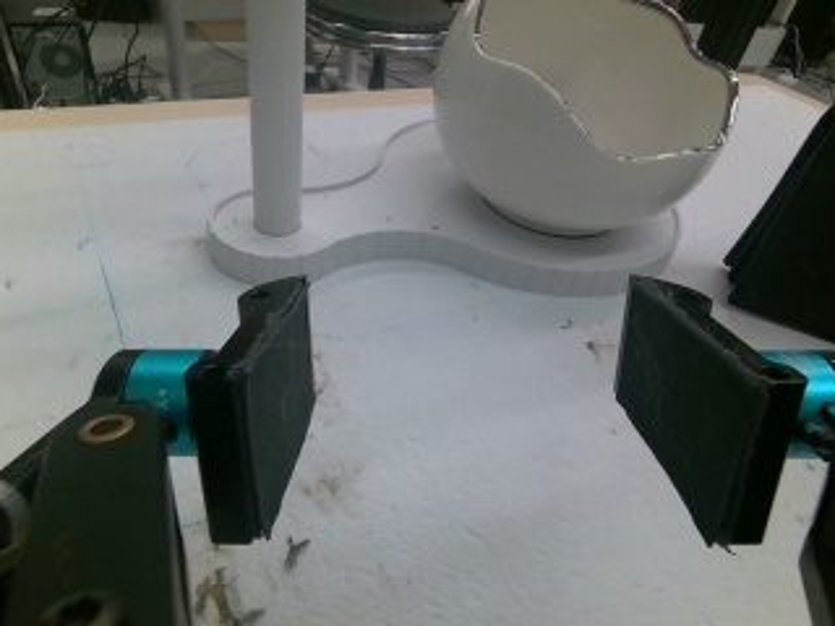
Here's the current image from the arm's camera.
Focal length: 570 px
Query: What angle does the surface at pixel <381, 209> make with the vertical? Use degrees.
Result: 89
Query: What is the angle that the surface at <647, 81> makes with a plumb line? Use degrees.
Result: 15
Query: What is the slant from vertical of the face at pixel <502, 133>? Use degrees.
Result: 8
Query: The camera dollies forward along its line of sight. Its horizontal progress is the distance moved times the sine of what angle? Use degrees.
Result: 49
